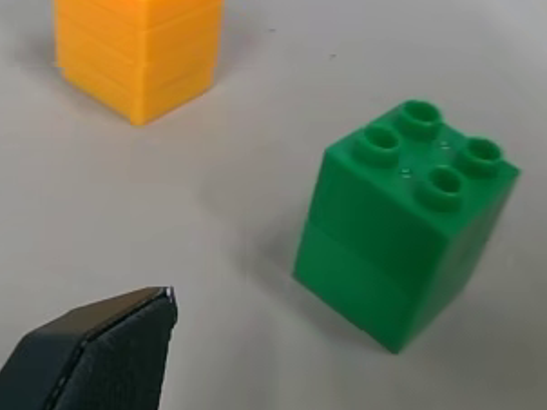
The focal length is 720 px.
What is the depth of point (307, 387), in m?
0.146
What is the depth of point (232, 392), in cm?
14.1
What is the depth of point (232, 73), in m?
0.216
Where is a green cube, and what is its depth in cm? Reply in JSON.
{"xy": [412, 193], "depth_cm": 13.8}
